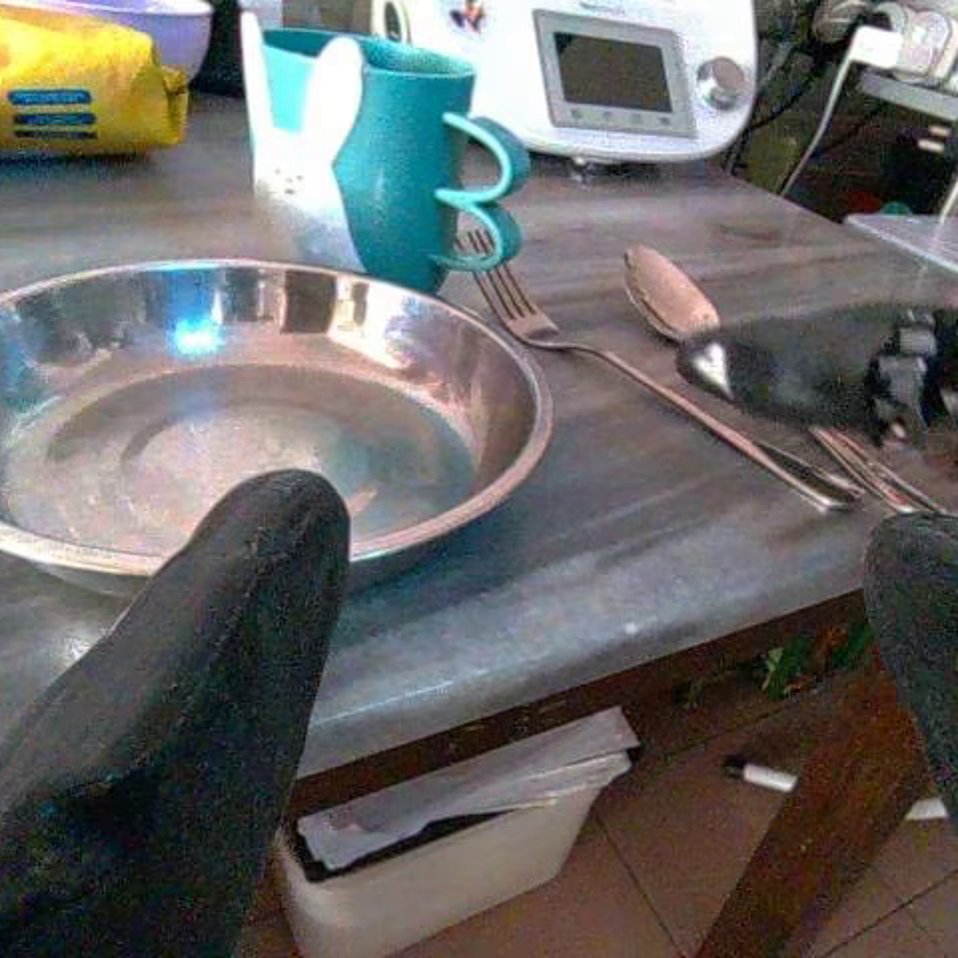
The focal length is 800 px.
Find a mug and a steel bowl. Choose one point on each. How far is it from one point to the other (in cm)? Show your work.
Mug: pixel (360, 128), depth ~ 25.9 cm
Steel bowl: pixel (90, 408), depth ~ 22.2 cm
Difference across the image ~ 11.5 cm
Depth difference = 25.9 - 22.2 = 3.7 cm
Total distance = sqrt(difference across the image**2 + depth difference**2) = sqrt(11.5**2 + 3.7**2) = 12.1 cm
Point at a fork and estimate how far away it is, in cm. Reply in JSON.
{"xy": [525, 320], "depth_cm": 33.3}
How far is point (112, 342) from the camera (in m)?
0.237
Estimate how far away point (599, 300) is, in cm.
37.5
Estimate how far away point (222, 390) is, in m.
0.245
